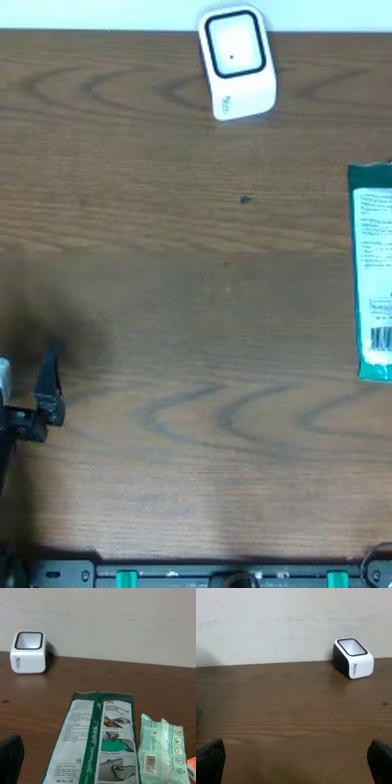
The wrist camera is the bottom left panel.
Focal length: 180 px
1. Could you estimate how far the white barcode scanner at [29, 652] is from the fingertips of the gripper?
approx. 0.437 m
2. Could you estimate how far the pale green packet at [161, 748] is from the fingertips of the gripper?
approx. 0.218 m
